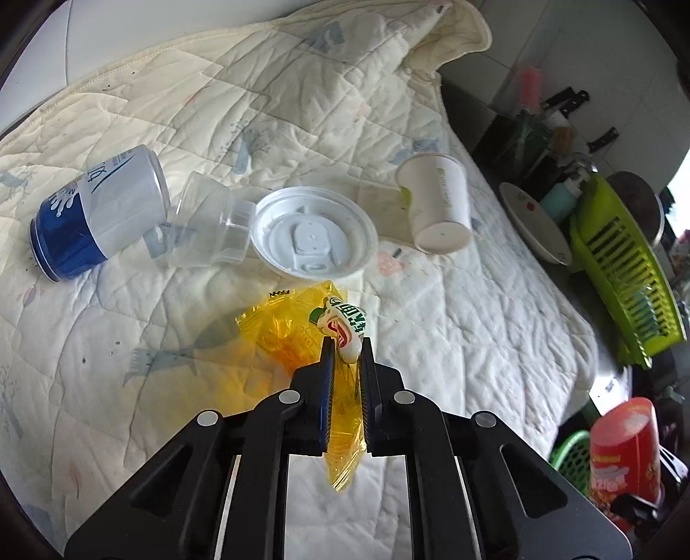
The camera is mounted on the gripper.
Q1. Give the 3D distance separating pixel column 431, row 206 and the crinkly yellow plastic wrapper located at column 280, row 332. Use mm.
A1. 158

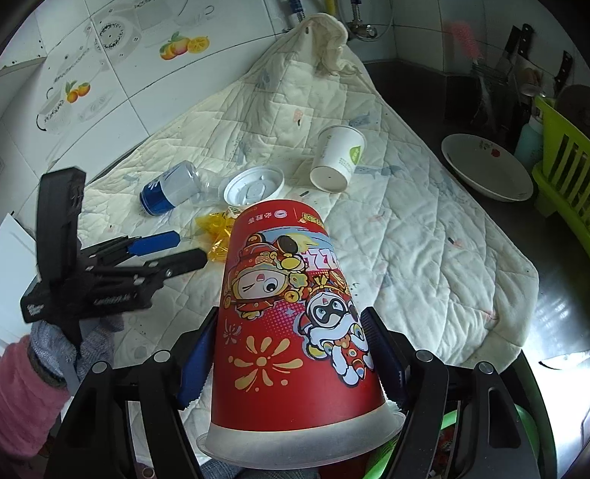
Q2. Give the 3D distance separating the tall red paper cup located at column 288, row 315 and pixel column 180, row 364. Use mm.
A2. 45

